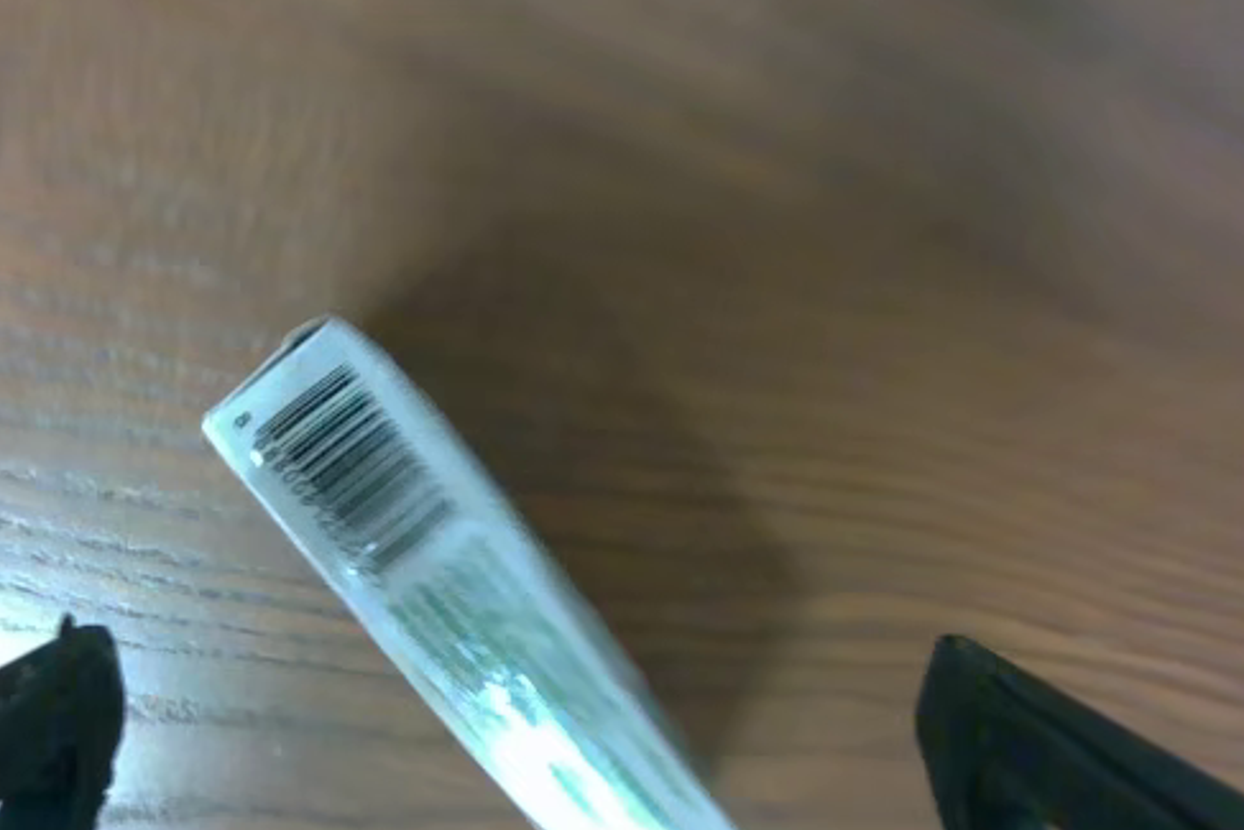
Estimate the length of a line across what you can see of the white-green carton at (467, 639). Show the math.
Real size ≈ 2.6 cm
Edges: (414, 684), (556, 566)
Size in the image = sqrt((556 - 414)^2 + (684 - 566)^2) = 185 px
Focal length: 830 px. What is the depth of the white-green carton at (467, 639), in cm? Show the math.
Depth = focal length * real size / size in the image = 830 * 2.6 / 185 = 11.7 cm
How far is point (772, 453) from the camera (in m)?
0.175
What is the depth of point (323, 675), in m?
0.163
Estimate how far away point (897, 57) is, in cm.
17.5
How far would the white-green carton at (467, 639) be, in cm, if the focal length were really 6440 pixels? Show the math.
Depth = focal length * real size / size in the image = 6440 * 2.6 / 185 = 90.5 cm
